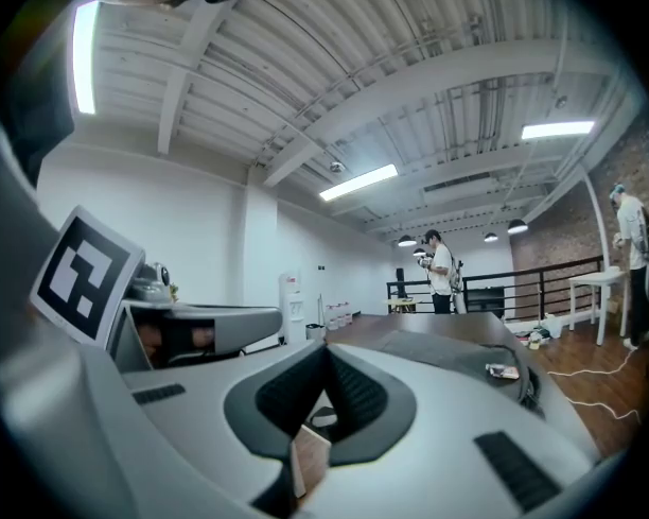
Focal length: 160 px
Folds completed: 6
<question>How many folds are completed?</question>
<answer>6 folds</answer>
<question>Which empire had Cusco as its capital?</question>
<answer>The Inca Empire</answer>
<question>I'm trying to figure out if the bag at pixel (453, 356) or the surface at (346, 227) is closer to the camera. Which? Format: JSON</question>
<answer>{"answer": "bag at pixel (453, 356)"}</answer>
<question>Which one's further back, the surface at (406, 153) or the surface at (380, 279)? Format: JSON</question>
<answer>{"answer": "surface at (380, 279)"}</answer>
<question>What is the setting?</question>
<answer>An indoor room with an exposed, beamed ceiling</answer>
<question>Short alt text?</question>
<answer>A wide-angle gripper view of a white-walled room with two people standing in the background.</answer>
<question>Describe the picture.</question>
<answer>A fisheye view past a gripper shows a dark tabletop, a black railing, hanging lamps, a water dispenser and two people standing in a large room.</answer>
